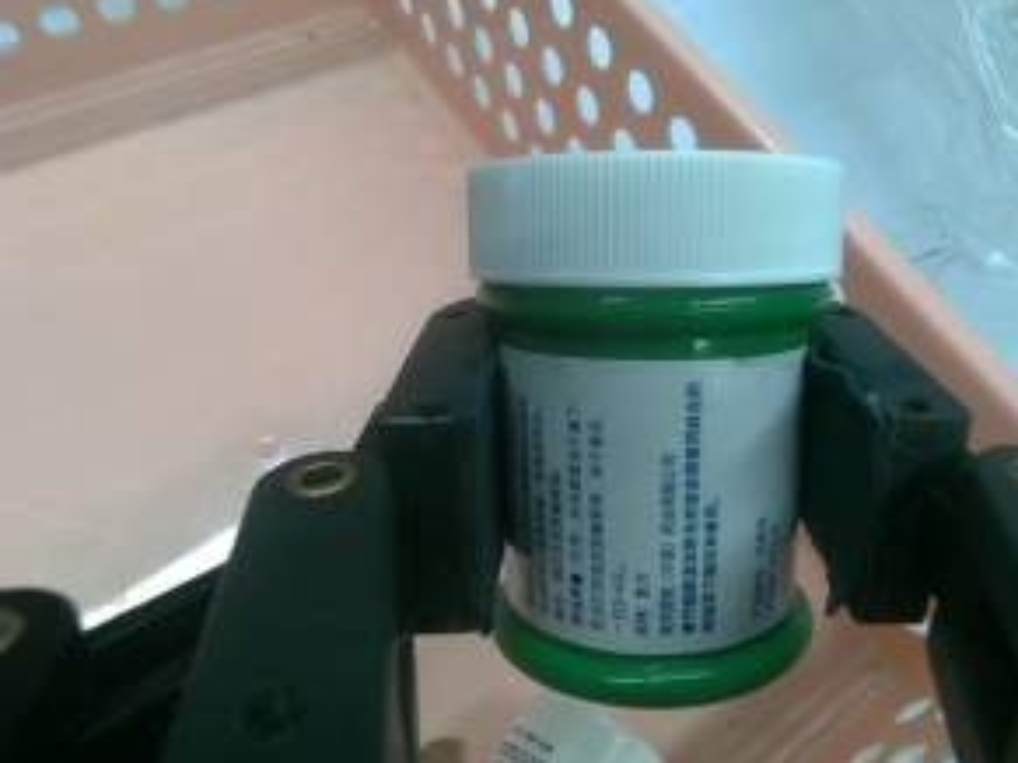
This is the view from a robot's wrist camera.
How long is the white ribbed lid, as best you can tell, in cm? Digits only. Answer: 4.4
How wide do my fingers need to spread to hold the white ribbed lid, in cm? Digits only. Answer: 1.4
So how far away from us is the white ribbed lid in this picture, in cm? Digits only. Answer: 8.2
